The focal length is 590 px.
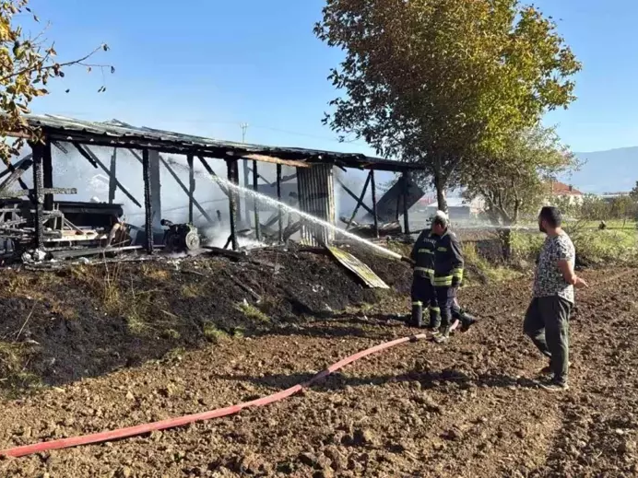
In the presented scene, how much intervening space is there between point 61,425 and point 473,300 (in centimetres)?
810

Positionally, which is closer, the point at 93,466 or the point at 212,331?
the point at 93,466

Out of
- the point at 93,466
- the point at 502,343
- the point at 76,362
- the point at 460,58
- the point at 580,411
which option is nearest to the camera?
the point at 93,466

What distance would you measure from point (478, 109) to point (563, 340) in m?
9.22

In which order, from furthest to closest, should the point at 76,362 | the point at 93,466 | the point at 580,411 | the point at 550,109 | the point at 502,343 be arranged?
the point at 550,109, the point at 502,343, the point at 76,362, the point at 580,411, the point at 93,466

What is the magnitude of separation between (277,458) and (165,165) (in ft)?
33.4

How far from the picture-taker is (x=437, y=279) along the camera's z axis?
25.4 feet

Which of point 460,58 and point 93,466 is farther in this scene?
point 460,58

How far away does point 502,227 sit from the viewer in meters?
17.4

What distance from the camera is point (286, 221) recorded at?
605 inches

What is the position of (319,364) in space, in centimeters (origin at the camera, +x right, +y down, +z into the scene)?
(1, 136, 641)

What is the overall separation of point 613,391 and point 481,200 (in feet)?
54.3

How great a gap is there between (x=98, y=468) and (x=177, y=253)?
775 centimetres

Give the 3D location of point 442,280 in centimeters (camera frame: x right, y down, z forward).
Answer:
(160, 54, 766)

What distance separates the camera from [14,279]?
280 inches

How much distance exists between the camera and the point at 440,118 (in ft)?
47.6

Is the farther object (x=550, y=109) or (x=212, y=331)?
(x=550, y=109)

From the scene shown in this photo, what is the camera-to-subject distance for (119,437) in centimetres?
422

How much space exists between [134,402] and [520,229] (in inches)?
595

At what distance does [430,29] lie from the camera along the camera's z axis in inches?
540

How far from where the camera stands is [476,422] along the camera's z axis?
466cm

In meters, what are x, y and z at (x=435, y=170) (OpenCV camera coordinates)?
(3.21, -1.88, 16.25)

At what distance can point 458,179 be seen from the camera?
1837cm
